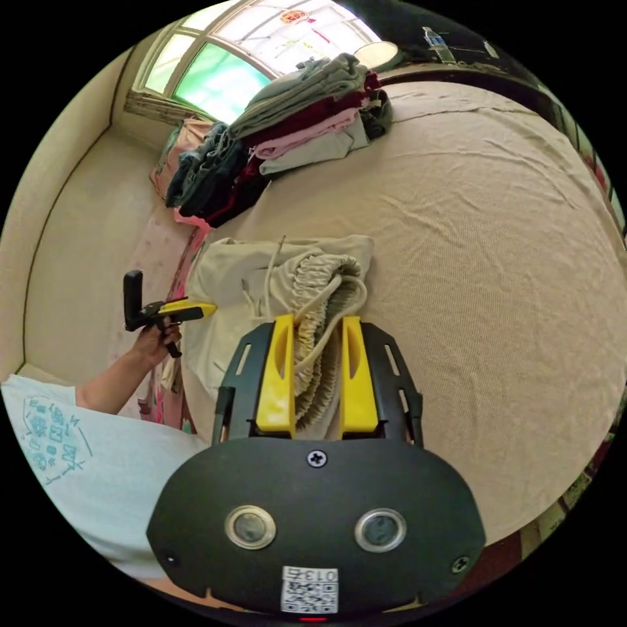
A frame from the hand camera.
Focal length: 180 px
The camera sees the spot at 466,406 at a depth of 11.0 centimeters.
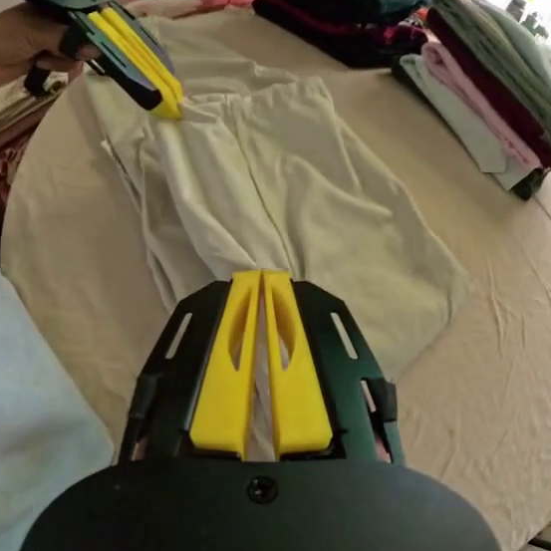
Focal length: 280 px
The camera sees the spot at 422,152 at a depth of 38.5 centimeters.
